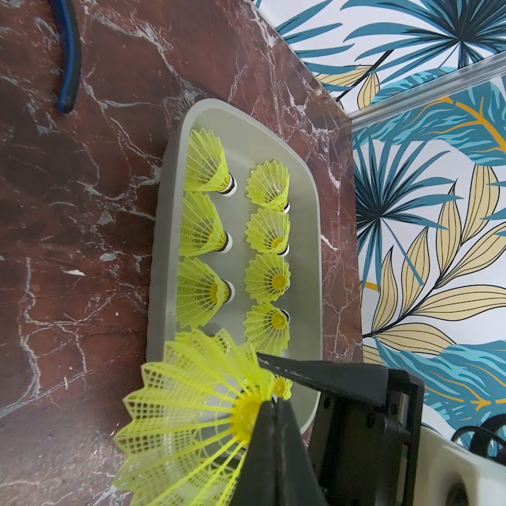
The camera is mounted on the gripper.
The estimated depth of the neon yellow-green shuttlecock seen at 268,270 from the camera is 39 centimeters.
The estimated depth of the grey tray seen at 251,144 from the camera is 37 centimeters.
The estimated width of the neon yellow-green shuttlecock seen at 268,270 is 6 centimeters.
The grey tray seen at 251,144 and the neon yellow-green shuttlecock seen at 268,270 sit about 16 centimeters from each other.
